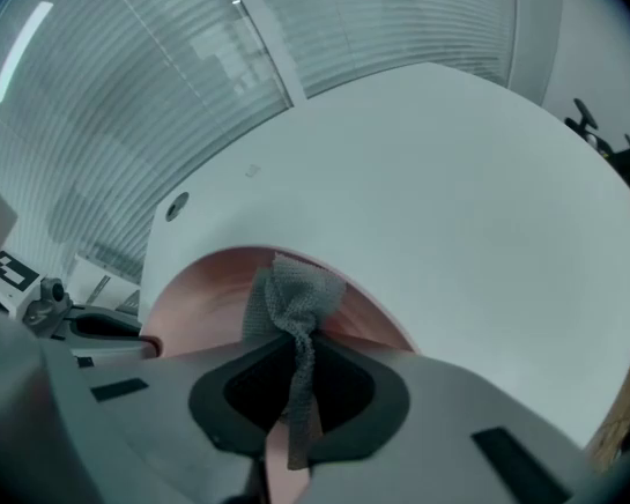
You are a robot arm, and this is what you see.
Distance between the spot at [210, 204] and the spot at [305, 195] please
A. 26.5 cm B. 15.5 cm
B. 15.5 cm

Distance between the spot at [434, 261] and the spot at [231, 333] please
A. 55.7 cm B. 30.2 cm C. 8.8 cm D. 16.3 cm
D. 16.3 cm

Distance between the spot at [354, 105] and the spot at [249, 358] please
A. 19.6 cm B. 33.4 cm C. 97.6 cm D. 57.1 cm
B. 33.4 cm

